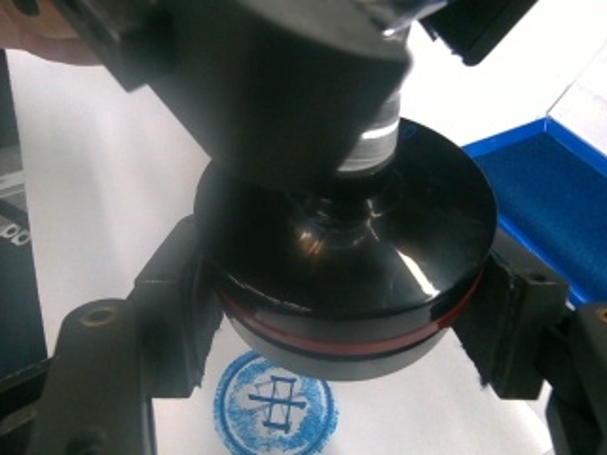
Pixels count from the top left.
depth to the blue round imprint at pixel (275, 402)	14.8cm.
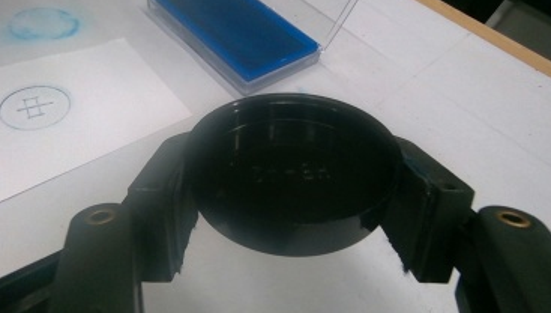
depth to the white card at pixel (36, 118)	19.1cm.
